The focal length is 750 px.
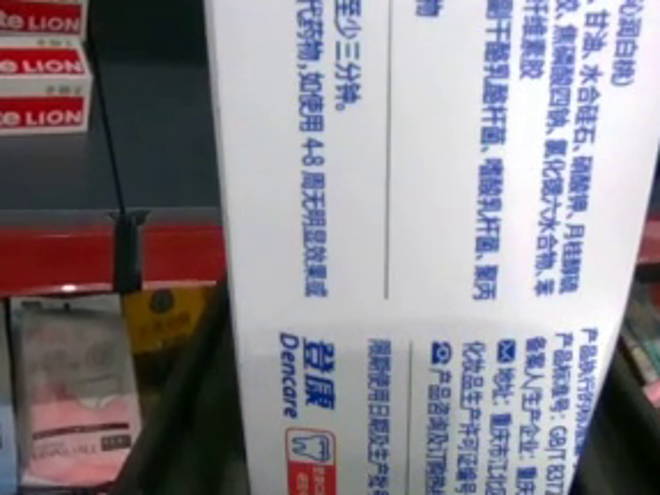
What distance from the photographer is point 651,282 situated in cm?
119.0

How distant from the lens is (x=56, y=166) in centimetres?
43.4

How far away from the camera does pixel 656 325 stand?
1137 millimetres

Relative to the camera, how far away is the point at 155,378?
0.805m

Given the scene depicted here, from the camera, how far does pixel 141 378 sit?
80.0cm

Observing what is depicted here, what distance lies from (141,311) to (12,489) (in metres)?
0.238

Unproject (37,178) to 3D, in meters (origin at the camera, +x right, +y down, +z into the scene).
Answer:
(-0.165, -0.038, 0.424)

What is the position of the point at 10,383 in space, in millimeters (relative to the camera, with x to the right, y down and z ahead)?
(-320, 137, 736)

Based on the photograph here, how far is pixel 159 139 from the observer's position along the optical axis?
1.561ft

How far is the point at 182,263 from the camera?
1.438ft

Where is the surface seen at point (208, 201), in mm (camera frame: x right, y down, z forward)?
(-73, -26, 448)

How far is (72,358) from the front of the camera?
2.546 ft

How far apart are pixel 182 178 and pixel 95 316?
1.359 ft

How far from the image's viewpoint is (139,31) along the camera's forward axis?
0.551 metres
